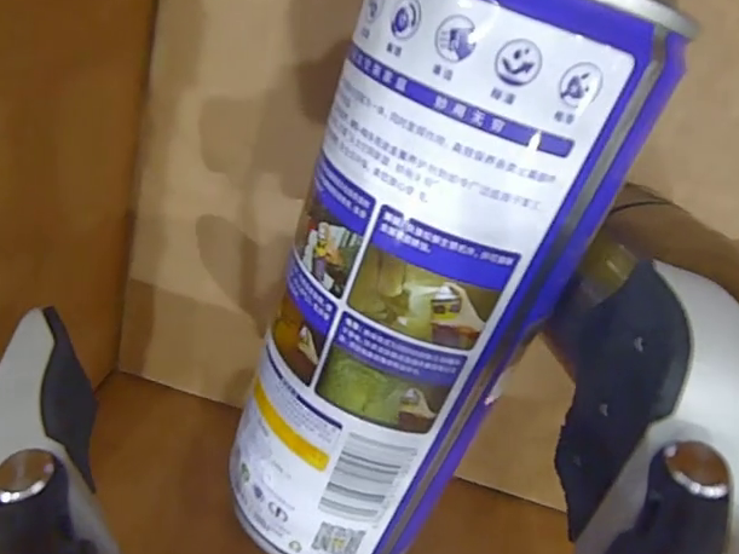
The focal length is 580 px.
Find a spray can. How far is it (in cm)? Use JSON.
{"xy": [519, 41], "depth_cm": 8.6}
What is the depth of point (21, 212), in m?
0.128
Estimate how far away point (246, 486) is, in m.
0.147
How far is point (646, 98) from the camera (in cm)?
9.2
